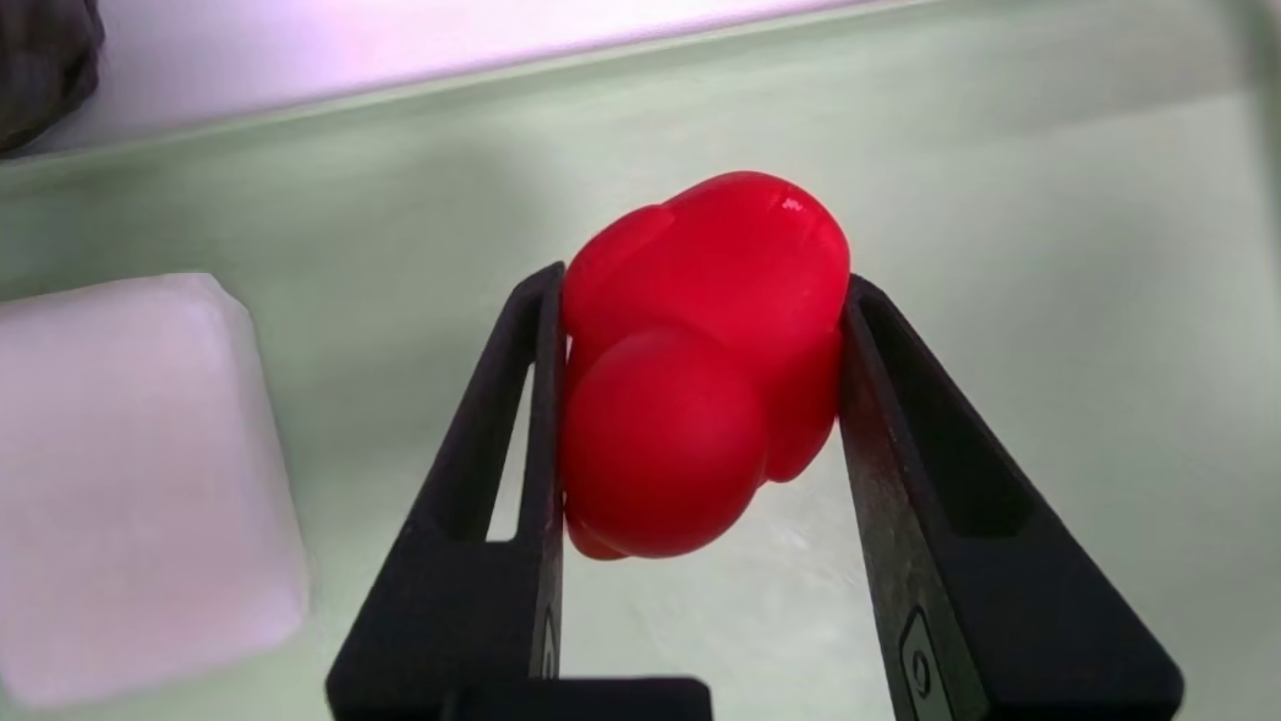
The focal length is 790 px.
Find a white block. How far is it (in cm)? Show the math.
Location: (105, 430)
Endpoints: (72, 292), (162, 680)
Size in the image = sqrt((162 - 72)**2 + (680 - 292)**2) = 398 px
Actual size ~ 8.5 cm
Depth = focal length * actual size / size in the image = 790 * 8.5 / 398 = 16.9 cm
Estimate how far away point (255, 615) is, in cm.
17.2
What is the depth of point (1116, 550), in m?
0.228
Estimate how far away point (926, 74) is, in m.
0.220
